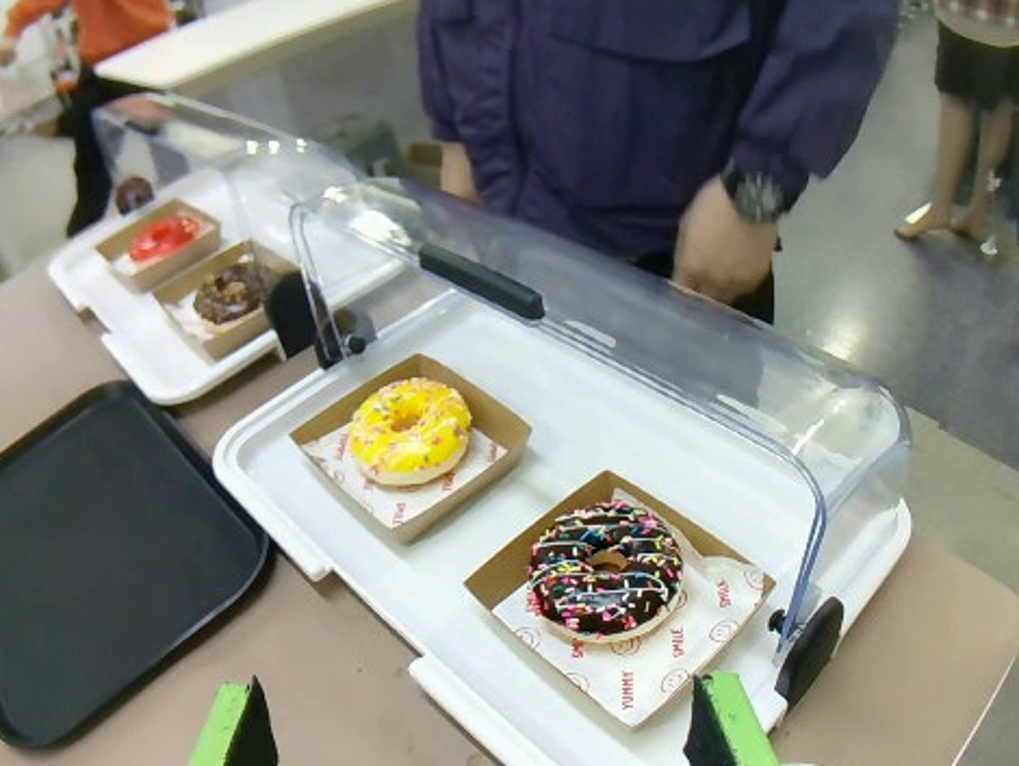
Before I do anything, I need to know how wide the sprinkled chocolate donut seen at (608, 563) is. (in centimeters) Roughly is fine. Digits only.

9

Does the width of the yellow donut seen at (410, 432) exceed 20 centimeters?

No

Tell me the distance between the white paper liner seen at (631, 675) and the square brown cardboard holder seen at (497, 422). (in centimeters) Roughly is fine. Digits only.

23

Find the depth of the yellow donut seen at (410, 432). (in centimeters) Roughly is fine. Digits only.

56

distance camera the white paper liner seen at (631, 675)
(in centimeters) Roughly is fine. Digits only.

43

